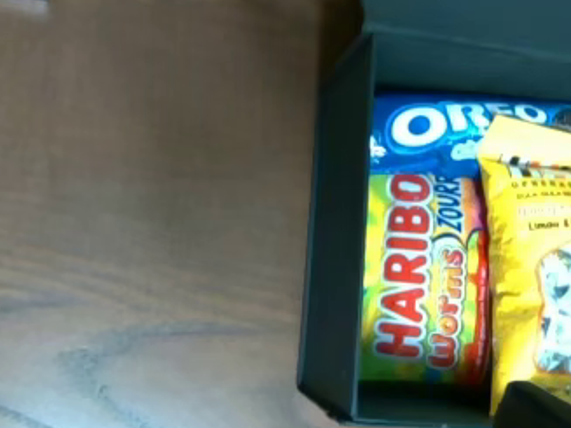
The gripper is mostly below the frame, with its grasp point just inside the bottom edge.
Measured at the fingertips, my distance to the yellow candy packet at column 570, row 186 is 11 inches.
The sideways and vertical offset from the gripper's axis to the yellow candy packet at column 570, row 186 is 7 inches right and 2 inches down.
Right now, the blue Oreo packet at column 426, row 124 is 10 inches from the gripper tips.
